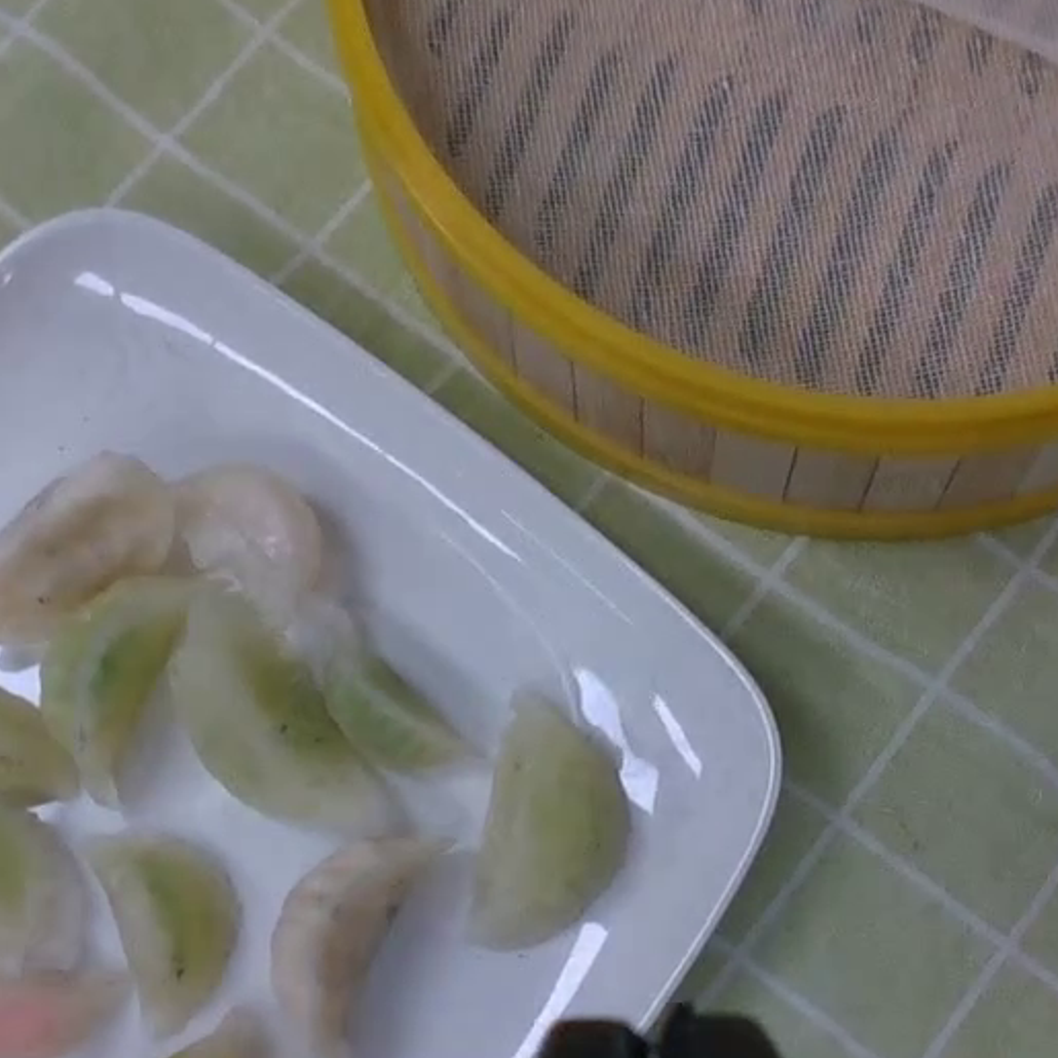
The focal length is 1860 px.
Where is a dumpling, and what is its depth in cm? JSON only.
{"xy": [89, 535], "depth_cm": 43.0}
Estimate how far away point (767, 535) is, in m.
0.454
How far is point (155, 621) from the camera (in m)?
0.426
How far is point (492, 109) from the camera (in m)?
0.452
